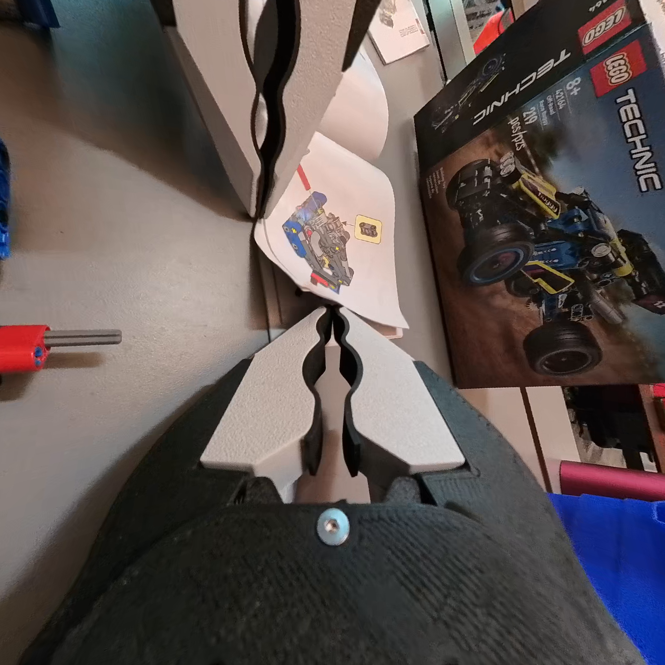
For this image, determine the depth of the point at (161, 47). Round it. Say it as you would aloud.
Five inches
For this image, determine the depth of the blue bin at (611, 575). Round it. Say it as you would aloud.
Six inches
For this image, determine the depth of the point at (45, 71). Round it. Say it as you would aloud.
Four inches
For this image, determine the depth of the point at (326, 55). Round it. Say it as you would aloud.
Four inches
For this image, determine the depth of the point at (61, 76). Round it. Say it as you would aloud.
Four inches
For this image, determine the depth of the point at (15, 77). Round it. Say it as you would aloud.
Four inches
